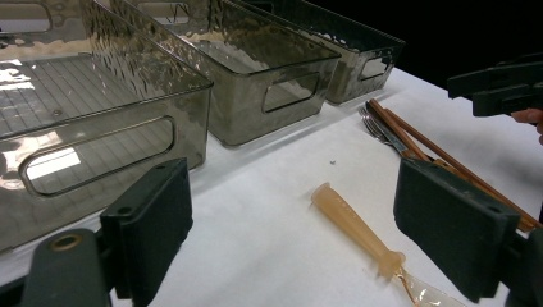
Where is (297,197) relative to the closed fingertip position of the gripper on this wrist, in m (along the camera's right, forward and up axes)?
(0.013, 0.122, -0.030)

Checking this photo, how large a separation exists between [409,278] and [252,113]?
180mm

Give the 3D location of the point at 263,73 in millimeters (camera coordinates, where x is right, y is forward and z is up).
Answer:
(-7, 232, 67)

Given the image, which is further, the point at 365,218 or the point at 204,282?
the point at 365,218

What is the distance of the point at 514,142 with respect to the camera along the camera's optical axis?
15.64 inches

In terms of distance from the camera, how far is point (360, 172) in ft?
0.918

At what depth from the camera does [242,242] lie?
0.192 metres

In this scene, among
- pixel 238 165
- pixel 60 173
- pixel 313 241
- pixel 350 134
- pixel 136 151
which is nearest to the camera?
pixel 60 173

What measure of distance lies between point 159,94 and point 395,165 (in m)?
0.251

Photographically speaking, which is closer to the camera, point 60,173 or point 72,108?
point 60,173

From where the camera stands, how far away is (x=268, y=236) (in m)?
0.200

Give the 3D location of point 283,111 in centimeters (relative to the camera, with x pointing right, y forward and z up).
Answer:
(1.3, 29.2, 4.4)

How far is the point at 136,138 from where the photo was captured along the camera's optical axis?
17.6cm

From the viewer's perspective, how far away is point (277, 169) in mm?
258

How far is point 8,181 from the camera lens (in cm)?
13.4

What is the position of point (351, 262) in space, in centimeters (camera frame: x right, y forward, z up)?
(5.7, 19.6, -7.7)

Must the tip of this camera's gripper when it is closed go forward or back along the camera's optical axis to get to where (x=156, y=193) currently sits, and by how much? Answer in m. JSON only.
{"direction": "back", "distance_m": 0.041}

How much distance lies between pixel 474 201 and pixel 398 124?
320mm

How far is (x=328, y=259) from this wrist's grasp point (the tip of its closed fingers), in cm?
10.9

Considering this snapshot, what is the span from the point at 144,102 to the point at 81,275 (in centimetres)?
13.1

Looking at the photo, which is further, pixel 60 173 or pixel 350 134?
pixel 350 134

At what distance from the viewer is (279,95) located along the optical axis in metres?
0.352

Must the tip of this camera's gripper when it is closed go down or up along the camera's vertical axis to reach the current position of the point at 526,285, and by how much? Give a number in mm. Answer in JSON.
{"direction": "down", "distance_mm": 20}

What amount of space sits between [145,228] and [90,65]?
0.355 metres

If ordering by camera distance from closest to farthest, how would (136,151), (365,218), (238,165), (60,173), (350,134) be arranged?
(60,173), (136,151), (365,218), (238,165), (350,134)

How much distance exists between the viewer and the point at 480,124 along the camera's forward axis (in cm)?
42.6

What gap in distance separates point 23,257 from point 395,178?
0.296 m
